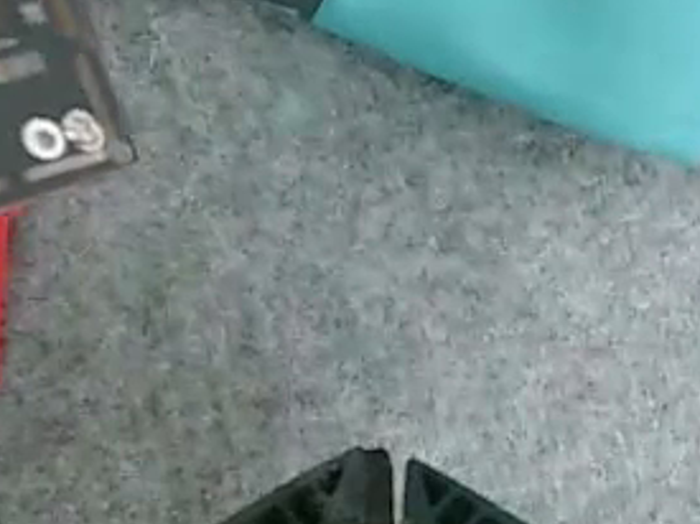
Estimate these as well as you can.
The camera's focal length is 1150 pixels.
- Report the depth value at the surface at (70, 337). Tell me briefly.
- Measured from the camera, the surface at (70, 337) is 25.1 centimeters away.
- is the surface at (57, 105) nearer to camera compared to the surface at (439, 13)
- Yes.
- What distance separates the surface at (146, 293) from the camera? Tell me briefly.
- The z-distance from the camera to the surface at (146, 293) is 25.4 centimeters.
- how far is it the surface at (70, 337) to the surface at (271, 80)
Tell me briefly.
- As the crow flies, the surface at (70, 337) to the surface at (271, 80) is 7.1 centimeters.
